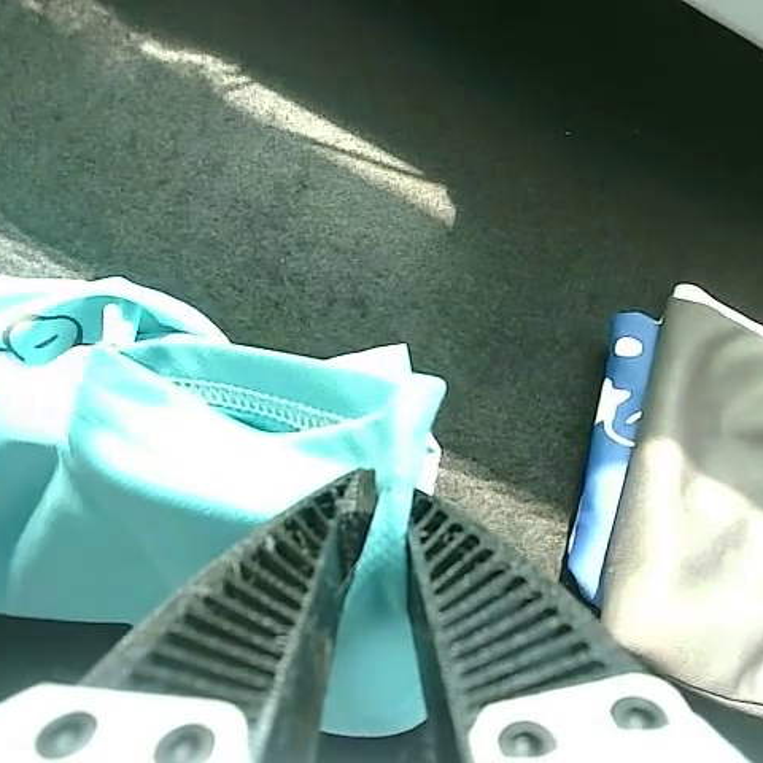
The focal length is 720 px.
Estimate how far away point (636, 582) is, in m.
0.265
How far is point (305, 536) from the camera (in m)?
0.114
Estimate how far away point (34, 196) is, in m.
0.332
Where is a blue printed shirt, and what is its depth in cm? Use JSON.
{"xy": [623, 461], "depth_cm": 29.7}
